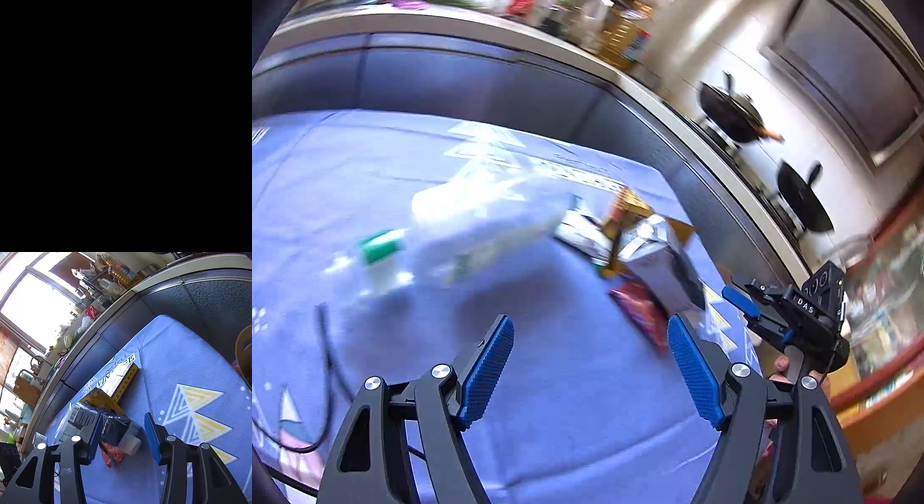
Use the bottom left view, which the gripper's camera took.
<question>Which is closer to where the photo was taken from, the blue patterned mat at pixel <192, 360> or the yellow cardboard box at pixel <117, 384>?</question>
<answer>blue patterned mat</answer>
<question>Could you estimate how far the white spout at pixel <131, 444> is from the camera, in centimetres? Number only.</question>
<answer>13.7</answer>
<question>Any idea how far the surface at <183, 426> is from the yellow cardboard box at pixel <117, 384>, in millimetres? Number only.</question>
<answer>158</answer>
